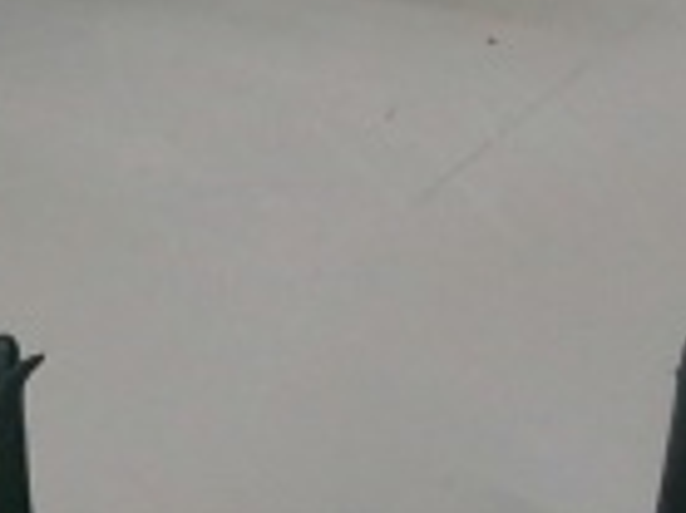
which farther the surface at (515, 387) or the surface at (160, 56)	The surface at (160, 56).
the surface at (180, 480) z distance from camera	6.7 inches.
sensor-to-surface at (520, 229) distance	8.8 inches.
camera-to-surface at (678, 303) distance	7.8 inches.
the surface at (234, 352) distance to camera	7.7 inches.
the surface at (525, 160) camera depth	9.6 inches.
